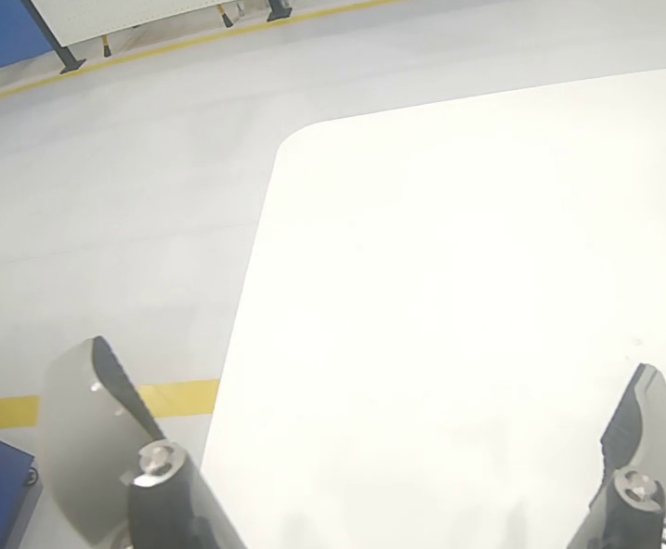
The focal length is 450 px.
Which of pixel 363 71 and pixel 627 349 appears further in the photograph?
pixel 363 71

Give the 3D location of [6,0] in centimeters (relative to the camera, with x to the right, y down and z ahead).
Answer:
(-217.5, -182.3, 341.7)

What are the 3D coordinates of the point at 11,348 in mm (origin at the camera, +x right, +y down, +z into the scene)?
(-1094, 256, 1633)

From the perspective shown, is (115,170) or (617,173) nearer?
(617,173)

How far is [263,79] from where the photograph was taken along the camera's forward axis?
2487 millimetres

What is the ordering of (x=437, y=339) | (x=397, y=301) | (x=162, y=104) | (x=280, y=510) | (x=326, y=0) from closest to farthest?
(x=280, y=510) < (x=437, y=339) < (x=397, y=301) < (x=162, y=104) < (x=326, y=0)

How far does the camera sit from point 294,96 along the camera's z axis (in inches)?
88.66

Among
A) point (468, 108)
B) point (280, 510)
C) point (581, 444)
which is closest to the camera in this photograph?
point (581, 444)

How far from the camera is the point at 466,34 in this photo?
2.19 metres

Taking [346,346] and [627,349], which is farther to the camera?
[346,346]

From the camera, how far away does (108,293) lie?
166.7 centimetres

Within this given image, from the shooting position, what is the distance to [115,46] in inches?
144.51

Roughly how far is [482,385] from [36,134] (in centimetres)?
330.6

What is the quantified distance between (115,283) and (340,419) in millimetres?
1590

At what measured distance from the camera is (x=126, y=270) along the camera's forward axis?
5.641 ft

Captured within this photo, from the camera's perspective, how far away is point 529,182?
406 millimetres

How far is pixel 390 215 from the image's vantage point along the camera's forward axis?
1.398 ft

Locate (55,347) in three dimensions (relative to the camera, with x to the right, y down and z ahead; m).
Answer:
(-0.909, 0.243, 1.564)

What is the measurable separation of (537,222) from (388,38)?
2.33m

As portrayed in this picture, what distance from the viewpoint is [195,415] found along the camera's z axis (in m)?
1.19

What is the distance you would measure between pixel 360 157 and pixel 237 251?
1.15 metres

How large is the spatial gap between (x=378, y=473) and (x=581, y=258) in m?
0.23

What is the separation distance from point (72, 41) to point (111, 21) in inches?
15.34
